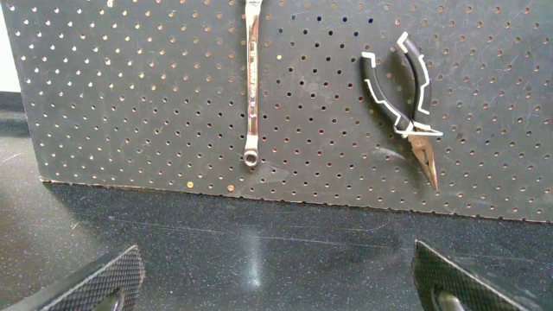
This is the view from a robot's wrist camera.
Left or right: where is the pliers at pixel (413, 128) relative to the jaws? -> right
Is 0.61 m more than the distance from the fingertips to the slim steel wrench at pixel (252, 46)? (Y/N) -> Y
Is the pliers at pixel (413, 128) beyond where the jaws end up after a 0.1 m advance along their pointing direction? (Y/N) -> Y
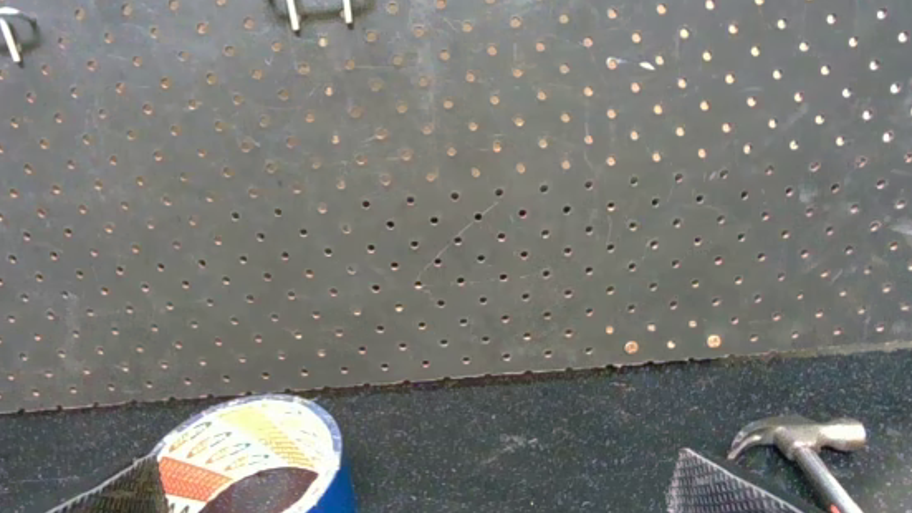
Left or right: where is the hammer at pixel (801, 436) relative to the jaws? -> right
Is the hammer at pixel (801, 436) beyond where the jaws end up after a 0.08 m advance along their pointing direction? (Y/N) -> Y
